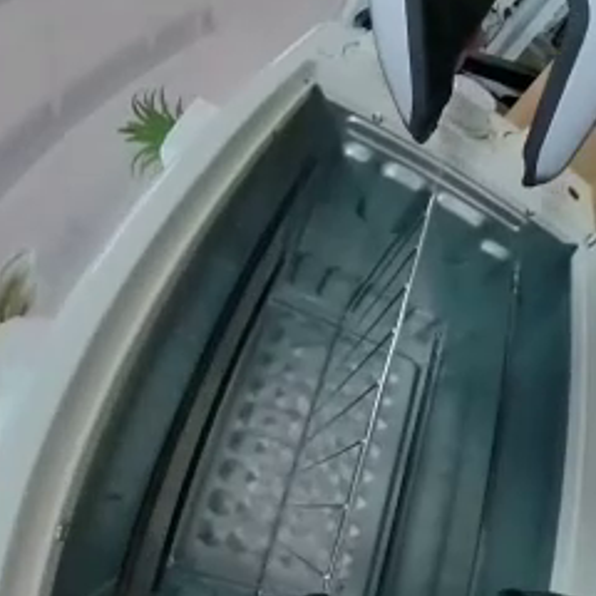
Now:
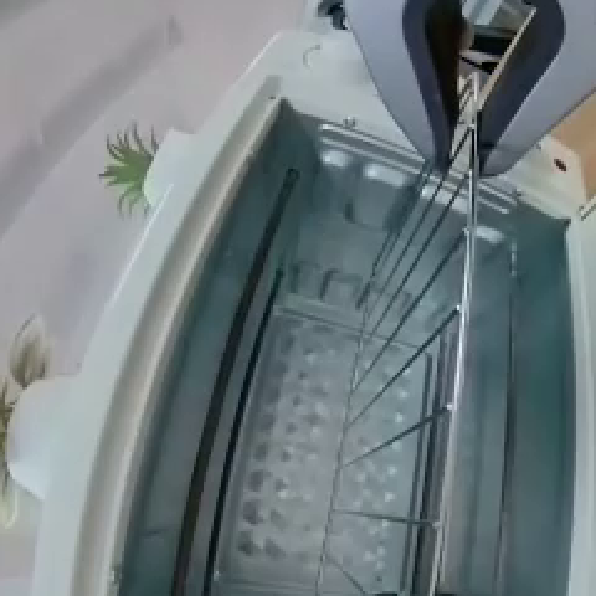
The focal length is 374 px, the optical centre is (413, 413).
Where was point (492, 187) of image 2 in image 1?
[506, 203]
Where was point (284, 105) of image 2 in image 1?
[315, 91]
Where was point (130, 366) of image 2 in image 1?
[117, 320]
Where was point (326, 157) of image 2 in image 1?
[348, 150]
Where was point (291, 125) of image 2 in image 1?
[319, 112]
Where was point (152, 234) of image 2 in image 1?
[163, 192]
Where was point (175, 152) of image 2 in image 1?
[197, 121]
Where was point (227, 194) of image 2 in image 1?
[243, 169]
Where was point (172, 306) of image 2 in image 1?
[171, 268]
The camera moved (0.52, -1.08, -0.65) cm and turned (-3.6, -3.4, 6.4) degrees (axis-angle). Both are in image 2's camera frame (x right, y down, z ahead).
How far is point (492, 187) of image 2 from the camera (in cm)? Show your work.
In image 1: (506, 203)
Lens distortion: too large to triangulate
Estimated depth ≈ 22.9 cm
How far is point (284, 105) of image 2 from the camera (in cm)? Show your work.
In image 1: (315, 91)
Lens distortion: too large to triangulate
Estimated depth ≈ 17.7 cm
